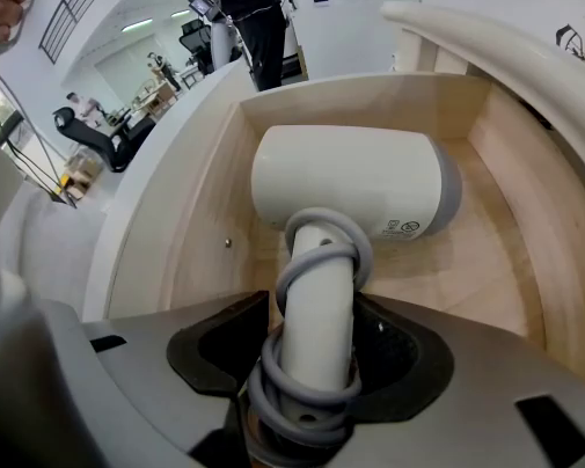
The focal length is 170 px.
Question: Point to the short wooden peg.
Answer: Not in view

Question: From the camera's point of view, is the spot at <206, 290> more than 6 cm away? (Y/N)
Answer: Y

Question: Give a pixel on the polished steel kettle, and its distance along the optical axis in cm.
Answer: Can't see any polished steel kettle

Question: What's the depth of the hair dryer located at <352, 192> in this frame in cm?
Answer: 8.0 cm

